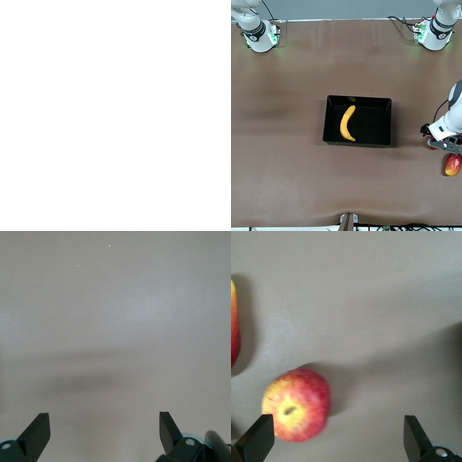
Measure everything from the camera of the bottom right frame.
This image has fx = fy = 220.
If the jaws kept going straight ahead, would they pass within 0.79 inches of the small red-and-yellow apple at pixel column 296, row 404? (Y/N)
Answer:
N.
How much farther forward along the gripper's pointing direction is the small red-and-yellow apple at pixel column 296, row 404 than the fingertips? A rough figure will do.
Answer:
About 4 centimetres, forward only.
